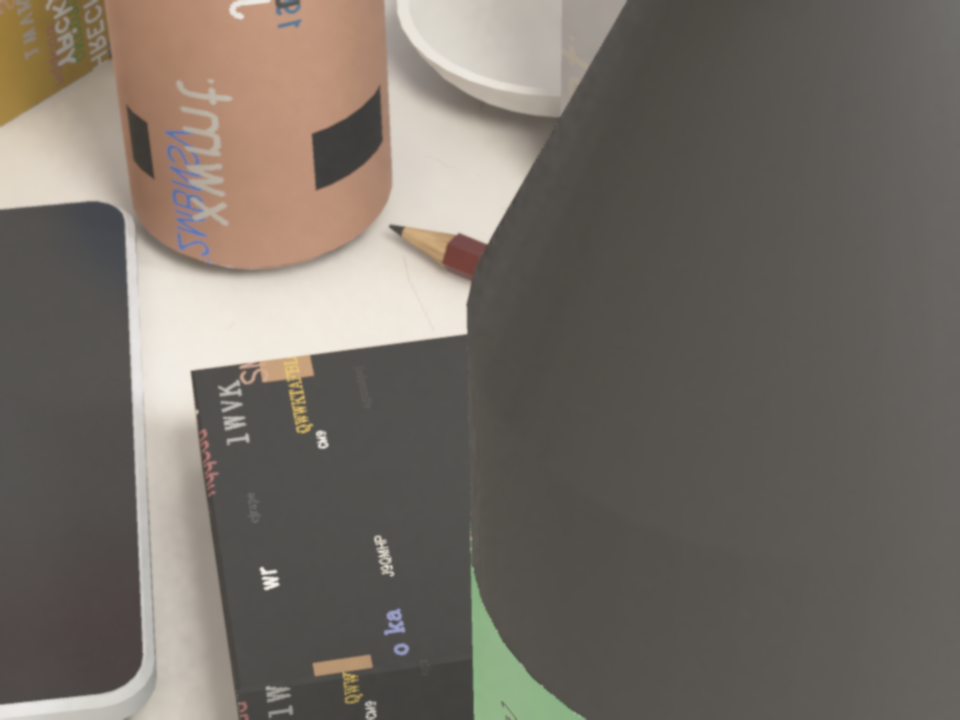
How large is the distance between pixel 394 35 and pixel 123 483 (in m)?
0.182

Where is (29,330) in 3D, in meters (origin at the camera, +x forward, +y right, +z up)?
(0.549, -0.100, 0.007)

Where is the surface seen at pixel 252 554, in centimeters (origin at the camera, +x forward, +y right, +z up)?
(46.9, -4.3, -3.7)

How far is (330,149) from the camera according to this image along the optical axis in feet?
1.817

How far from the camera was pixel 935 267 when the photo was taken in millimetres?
243

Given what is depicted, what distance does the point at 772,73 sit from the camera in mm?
236

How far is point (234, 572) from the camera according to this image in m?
0.466

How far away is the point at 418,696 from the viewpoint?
0.454 m

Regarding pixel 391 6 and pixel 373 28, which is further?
pixel 391 6

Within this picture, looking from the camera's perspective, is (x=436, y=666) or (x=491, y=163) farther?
(x=491, y=163)

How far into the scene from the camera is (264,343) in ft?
1.829

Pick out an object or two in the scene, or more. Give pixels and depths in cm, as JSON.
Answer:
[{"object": "box", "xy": [343, 530], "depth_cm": 47.4}]

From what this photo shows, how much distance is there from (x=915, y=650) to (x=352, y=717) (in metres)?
0.208

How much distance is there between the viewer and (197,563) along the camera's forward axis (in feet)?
1.663

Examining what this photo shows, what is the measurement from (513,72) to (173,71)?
0.392ft

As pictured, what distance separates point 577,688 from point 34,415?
27.2 cm

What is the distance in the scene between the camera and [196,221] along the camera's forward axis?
56.3 centimetres
